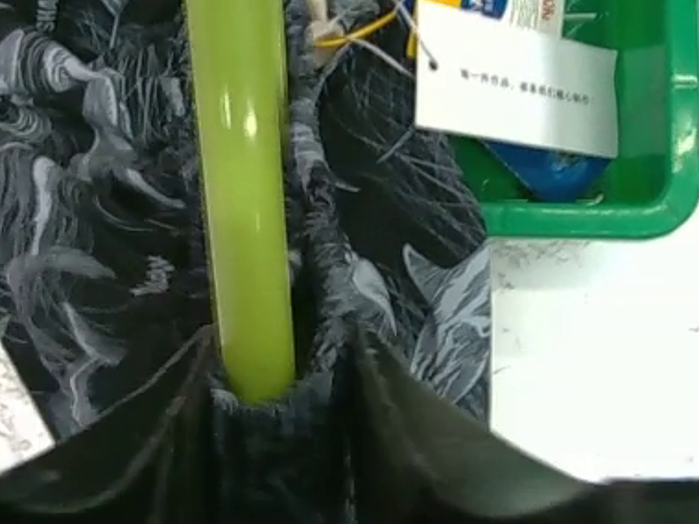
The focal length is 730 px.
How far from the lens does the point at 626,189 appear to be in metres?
0.282

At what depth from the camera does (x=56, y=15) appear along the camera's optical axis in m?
0.284

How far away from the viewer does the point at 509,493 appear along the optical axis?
0.069 metres

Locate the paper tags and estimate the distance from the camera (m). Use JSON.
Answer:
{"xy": [515, 28], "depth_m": 0.278}

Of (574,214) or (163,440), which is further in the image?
(574,214)

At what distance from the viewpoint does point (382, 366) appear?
4.55 inches

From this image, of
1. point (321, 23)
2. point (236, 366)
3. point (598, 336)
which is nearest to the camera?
point (236, 366)

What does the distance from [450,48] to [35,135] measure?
0.512 feet

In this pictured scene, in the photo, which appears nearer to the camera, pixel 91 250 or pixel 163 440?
pixel 163 440

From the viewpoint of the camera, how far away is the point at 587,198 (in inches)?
12.00

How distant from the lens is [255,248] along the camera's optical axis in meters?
0.105

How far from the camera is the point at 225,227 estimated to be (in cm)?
10.5

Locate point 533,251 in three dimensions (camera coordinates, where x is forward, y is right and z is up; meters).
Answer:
(0.309, 0.077, 0.004)

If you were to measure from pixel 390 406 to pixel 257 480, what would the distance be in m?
0.029

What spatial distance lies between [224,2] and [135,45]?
17.7 cm

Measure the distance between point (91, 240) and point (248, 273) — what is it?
0.446ft

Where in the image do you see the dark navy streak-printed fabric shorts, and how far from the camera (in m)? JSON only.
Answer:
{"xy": [63, 174], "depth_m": 0.246}

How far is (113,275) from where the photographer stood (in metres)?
0.215

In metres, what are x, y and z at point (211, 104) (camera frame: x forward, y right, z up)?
(0.101, -0.020, 0.022)

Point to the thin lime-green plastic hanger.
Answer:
(240, 83)
